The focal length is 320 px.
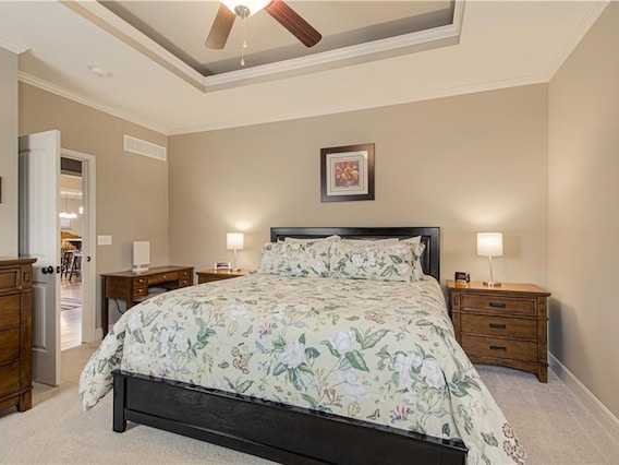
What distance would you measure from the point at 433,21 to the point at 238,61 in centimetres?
195

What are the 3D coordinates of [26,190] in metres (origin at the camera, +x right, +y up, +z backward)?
(-2.39, 0.36, -2.86)

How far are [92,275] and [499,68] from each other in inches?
191

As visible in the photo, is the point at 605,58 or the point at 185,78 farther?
the point at 185,78

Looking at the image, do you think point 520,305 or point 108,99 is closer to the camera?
point 520,305

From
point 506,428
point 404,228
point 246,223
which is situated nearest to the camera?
point 506,428

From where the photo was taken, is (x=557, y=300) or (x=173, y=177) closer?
(x=557, y=300)

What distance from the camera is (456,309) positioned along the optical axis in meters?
2.95

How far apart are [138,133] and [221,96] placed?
153cm

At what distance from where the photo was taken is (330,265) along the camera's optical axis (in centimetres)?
318

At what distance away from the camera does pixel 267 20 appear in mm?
2747

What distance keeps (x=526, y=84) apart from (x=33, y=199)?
184 inches

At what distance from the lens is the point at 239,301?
6.56ft

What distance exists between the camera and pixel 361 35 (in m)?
2.96

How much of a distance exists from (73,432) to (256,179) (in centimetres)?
318

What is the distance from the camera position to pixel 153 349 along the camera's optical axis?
1.99 m

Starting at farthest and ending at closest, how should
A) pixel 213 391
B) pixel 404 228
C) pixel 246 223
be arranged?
pixel 246 223 > pixel 404 228 > pixel 213 391

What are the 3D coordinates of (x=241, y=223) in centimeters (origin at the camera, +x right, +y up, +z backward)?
(-94, 13, -457)

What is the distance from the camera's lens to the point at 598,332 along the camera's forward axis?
2165mm

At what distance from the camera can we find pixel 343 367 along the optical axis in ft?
5.14

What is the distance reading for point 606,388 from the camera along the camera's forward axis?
2035 mm

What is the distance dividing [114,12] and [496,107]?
3.60 metres

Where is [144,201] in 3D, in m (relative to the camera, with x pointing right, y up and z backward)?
(-2.28, 0.43, -4.59)
